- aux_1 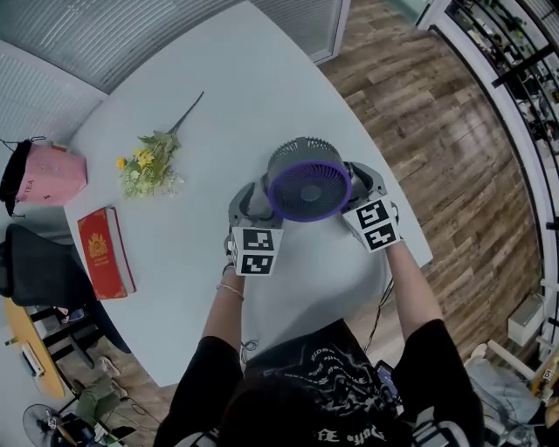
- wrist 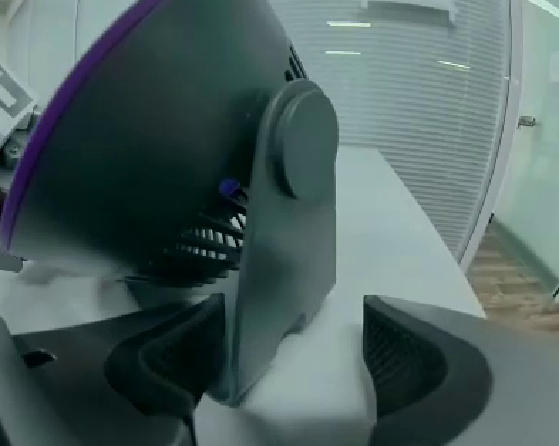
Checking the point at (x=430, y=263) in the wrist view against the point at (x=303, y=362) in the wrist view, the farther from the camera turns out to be the point at (x=430, y=263) in the wrist view.
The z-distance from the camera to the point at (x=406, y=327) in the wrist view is 6.4 centimetres.
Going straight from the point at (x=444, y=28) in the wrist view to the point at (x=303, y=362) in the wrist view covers 92.7 centimetres.
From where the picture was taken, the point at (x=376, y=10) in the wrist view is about 45.4 centimetres away.
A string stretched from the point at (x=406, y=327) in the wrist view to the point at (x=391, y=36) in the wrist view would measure 82.6 centimetres.
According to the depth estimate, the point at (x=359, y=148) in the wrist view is 69.9 centimetres from the camera.
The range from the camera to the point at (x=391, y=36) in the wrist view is 48.4 centimetres.
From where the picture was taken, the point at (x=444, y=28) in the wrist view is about 41.5 centimetres away.
